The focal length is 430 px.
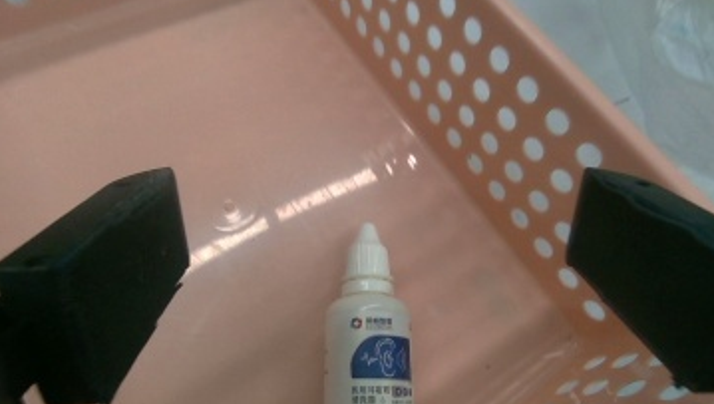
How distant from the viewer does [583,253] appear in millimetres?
88

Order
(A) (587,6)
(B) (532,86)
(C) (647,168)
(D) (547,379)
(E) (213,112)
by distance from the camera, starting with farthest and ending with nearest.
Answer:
(A) (587,6) → (E) (213,112) → (D) (547,379) → (B) (532,86) → (C) (647,168)

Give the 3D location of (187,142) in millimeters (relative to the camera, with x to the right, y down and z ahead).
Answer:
(-79, -28, 202)

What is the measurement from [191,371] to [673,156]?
0.837 feet

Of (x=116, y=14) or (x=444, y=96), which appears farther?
(x=116, y=14)

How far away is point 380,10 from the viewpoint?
0.643 feet

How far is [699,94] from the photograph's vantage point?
0.810 ft

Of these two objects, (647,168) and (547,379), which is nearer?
(647,168)

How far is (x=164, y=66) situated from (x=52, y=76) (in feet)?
0.169

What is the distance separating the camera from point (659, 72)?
25.1 centimetres

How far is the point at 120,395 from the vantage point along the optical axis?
0.509 feet

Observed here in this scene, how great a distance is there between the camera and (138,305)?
0.072 metres

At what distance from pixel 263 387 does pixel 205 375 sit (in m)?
0.022

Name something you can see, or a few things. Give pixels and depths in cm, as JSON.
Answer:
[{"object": "small white dropper bottle", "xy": [368, 373], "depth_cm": 13.8}]

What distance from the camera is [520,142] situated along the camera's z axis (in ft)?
0.526

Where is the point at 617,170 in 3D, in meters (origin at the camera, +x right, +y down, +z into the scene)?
(0.080, -0.010, 0.132)

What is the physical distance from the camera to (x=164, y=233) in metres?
0.082

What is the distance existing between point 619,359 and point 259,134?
17.3cm
